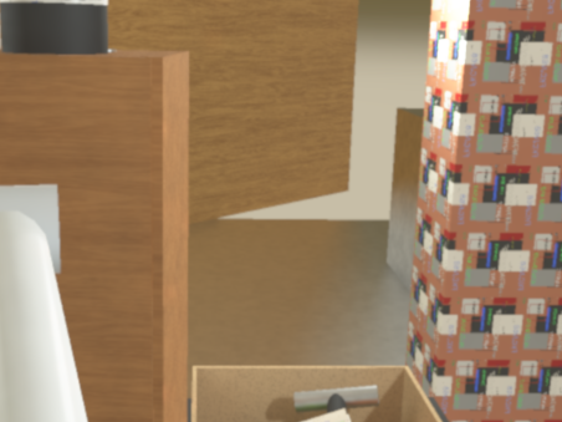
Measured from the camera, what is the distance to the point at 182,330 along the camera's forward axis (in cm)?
79.6

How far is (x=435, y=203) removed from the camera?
2052 mm

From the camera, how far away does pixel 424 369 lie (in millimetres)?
2136

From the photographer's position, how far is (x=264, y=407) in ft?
3.591

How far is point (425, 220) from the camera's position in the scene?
7.018ft

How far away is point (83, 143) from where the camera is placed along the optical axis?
610 mm

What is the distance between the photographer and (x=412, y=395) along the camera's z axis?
3.485ft
